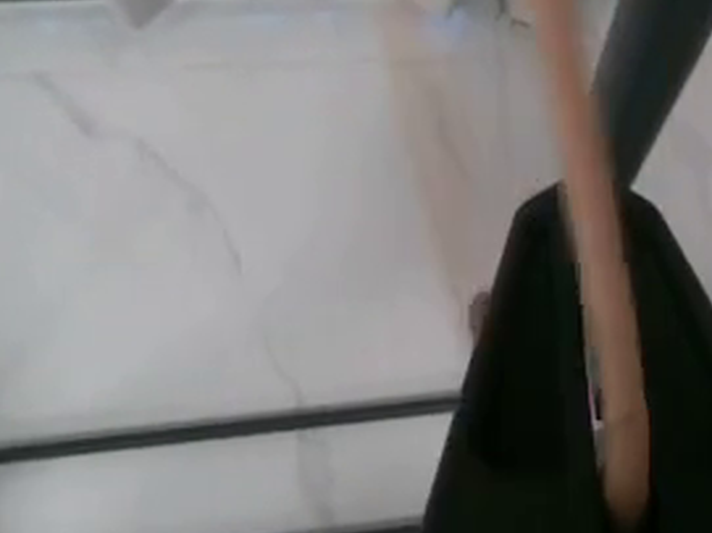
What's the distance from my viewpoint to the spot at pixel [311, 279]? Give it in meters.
1.120

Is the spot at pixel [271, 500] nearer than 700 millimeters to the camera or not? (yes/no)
No

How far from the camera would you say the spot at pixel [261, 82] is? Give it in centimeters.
120.3

